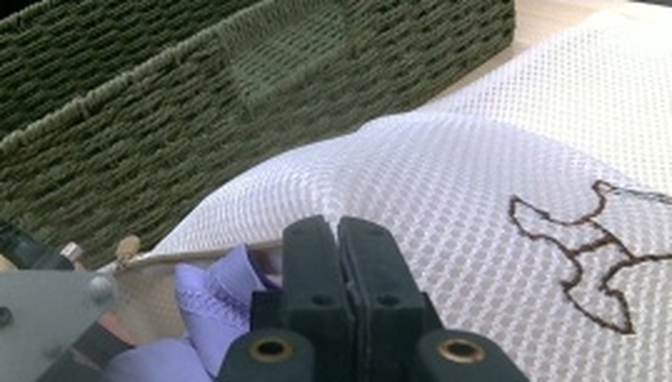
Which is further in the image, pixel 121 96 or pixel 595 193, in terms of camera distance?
pixel 121 96

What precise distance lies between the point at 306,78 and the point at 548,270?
0.648 feet

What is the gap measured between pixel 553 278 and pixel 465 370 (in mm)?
124

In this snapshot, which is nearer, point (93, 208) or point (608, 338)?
point (608, 338)

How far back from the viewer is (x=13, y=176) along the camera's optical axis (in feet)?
0.83

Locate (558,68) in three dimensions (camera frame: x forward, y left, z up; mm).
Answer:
(371, -142, 78)

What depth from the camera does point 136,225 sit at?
301mm

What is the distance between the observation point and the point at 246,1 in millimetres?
566

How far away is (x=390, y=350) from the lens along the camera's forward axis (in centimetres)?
7.9

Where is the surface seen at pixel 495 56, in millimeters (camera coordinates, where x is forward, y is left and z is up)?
(422, -117, 99)

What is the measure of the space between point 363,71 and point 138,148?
151 mm

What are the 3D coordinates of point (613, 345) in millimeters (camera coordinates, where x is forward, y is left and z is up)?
(172, -85, -48)

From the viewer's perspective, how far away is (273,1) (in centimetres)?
30.0

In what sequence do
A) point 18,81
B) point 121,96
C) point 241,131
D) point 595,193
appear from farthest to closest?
point 18,81 → point 241,131 → point 121,96 → point 595,193

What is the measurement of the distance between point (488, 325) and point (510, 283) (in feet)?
0.06

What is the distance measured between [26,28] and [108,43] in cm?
7.0

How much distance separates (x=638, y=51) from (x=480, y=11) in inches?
4.03

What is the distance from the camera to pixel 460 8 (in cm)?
38.6

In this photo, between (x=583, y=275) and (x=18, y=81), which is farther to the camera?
(x=18, y=81)

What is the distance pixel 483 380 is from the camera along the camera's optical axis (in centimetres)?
6.6

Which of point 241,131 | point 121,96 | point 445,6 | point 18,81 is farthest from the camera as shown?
point 18,81

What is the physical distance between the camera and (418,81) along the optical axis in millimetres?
386

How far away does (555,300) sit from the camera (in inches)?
6.93
